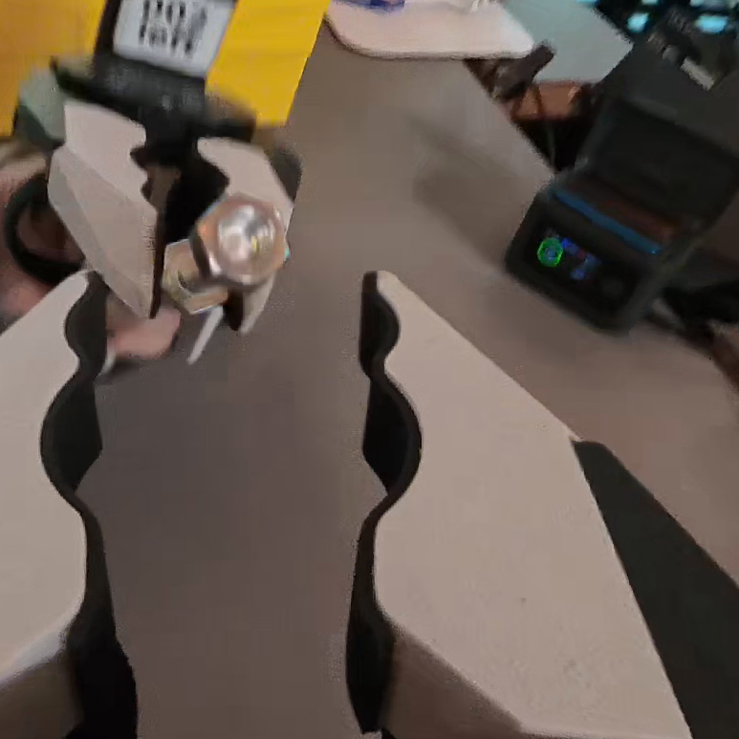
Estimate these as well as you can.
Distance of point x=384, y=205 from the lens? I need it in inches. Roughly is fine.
18 inches from the camera.
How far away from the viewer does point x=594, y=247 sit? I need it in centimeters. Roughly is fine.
Somewhere near 41 centimeters.
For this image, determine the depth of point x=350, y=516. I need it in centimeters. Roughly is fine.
I'd say 32 centimeters.
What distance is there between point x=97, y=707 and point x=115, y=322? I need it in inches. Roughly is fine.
Close to 5 inches.
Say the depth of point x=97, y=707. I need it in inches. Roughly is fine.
About 9 inches from the camera.
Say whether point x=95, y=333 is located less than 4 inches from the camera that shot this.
no
